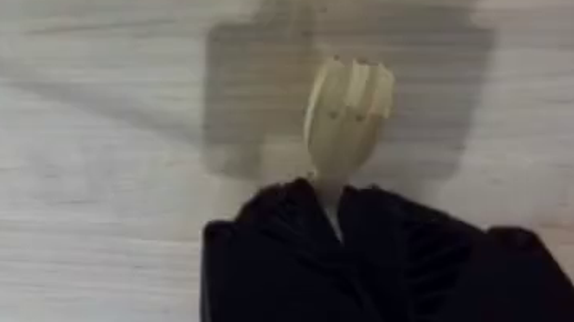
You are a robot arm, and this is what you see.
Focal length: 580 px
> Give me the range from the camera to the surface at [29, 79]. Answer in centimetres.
Approximately 21.9 cm.
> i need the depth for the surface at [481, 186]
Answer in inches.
It's roughly 10.6 in from the lens.
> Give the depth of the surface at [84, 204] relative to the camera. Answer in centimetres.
Close to 25.4 cm.
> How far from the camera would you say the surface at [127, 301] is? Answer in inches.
11.3 in.
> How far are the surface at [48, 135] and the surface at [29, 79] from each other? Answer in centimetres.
approx 2.6 cm
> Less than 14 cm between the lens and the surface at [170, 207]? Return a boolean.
false
